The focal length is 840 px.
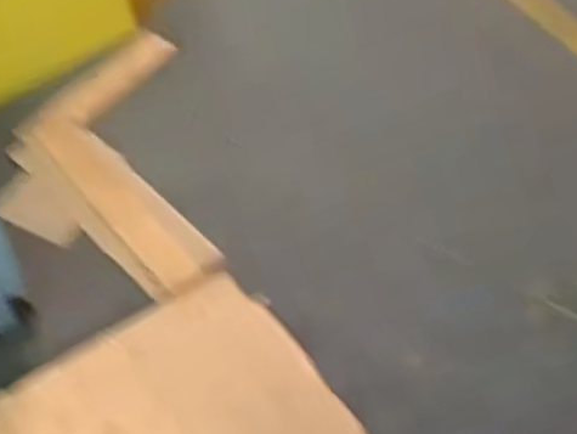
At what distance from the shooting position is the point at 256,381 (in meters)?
1.426

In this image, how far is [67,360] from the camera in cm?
144.5

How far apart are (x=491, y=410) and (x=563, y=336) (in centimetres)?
20.3

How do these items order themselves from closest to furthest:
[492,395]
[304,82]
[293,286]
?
[492,395] < [293,286] < [304,82]

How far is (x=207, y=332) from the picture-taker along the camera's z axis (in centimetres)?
149.6

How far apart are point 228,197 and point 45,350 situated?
0.592m

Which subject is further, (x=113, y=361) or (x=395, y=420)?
(x=395, y=420)

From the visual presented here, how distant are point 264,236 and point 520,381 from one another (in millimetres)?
639

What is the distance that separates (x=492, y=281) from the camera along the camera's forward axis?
1.710 m

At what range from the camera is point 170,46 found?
79.75 inches

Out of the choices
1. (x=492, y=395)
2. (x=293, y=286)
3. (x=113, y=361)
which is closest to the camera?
(x=113, y=361)

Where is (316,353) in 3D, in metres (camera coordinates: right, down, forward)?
(0.063, 0.307, 1.887)

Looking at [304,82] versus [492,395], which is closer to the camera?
[492,395]

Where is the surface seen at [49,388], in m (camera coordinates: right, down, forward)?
(-0.409, 0.292, 1.404)

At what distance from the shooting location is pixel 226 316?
59.57 inches

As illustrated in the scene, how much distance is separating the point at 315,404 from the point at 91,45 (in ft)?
3.481

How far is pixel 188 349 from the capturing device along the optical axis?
1.475 metres

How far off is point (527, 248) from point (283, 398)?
71.3cm

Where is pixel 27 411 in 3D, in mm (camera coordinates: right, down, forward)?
(-437, 324, 1369)

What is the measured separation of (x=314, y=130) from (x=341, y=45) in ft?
1.732

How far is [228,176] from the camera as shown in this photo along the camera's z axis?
1.969m

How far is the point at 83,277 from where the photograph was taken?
1730 mm
